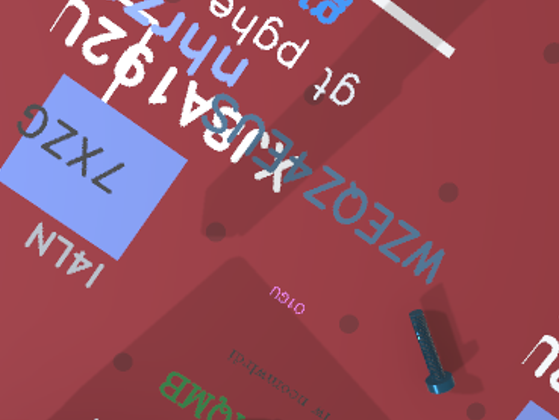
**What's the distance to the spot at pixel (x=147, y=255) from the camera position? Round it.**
The depth is 19cm.

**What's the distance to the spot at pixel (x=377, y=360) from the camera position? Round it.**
The depth is 20cm.

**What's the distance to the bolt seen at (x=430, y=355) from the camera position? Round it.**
The depth is 19cm.

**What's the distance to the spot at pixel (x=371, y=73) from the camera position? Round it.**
The depth is 19cm.

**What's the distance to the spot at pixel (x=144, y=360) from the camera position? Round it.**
The depth is 20cm.

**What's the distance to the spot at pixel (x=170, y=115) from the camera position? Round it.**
The depth is 18cm.

